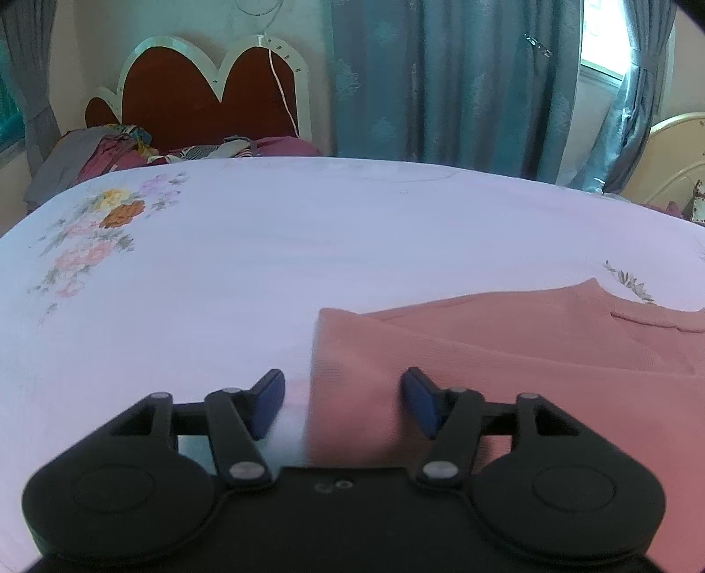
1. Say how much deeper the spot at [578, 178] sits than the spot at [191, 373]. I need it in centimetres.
79.4
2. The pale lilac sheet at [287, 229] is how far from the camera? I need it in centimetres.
25.9
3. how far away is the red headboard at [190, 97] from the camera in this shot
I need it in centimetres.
109.7
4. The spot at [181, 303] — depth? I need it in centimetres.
20.1
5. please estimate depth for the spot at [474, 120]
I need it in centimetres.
93.2
